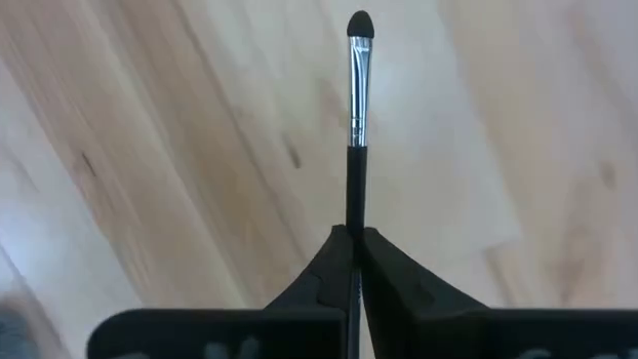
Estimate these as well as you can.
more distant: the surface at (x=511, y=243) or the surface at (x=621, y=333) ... surface at (x=511, y=243)
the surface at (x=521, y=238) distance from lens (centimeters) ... 15.0
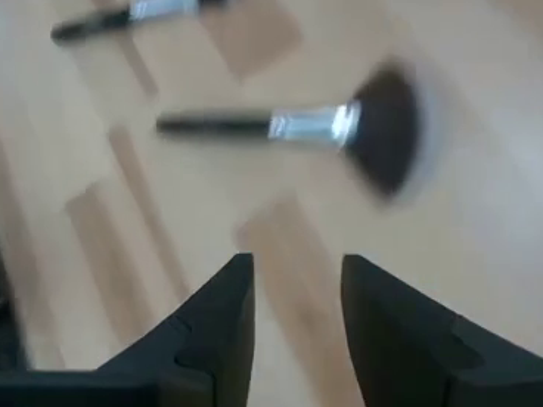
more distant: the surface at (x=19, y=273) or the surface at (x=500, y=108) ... surface at (x=19, y=273)
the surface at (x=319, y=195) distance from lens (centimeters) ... 24.5
